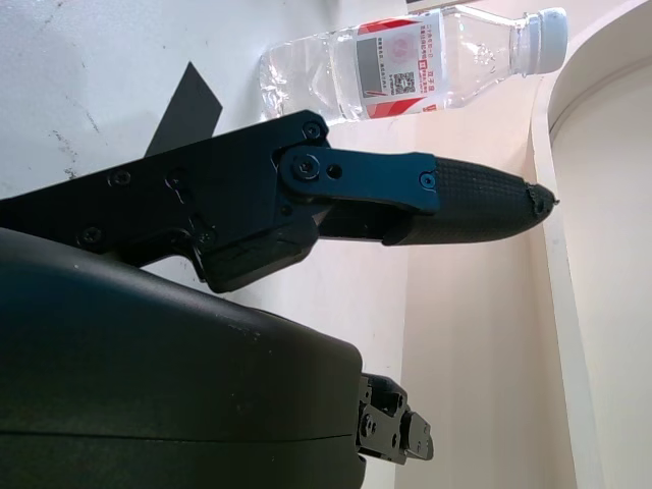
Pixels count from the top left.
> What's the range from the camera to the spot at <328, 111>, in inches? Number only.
10.1
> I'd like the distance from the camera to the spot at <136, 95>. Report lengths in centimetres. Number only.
15.6
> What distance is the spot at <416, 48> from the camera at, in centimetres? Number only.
22.7
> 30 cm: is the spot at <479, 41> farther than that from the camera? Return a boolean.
false
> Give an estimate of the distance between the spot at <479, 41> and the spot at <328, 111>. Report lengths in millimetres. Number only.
96
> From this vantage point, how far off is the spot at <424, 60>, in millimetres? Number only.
229
